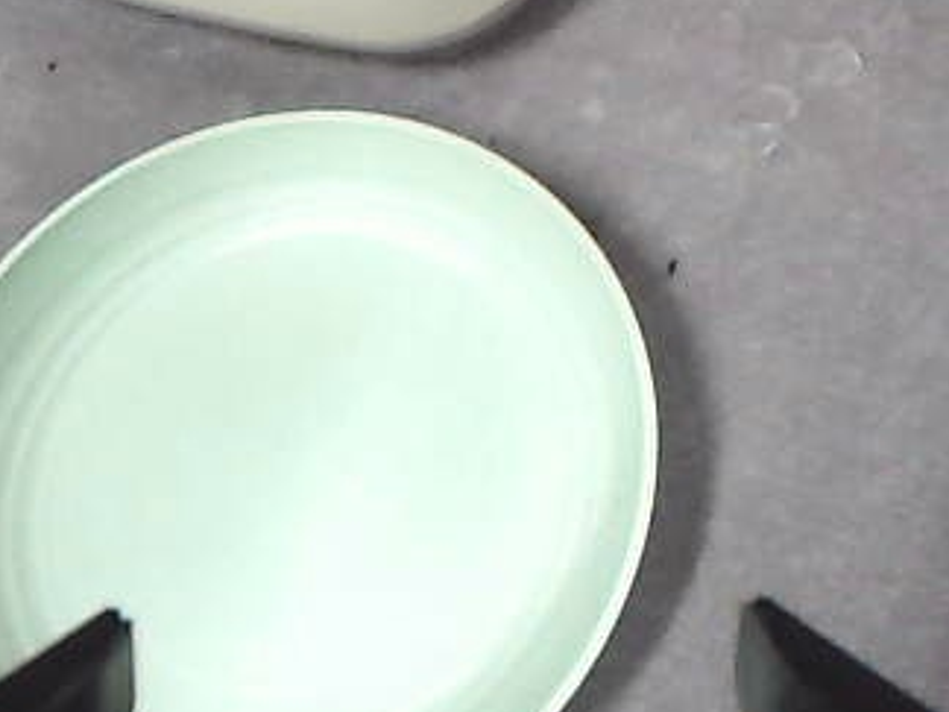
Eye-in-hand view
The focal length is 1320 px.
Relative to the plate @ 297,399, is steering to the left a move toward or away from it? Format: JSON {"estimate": "toward"}
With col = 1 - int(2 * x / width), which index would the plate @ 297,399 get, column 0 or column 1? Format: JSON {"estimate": "column 1"}
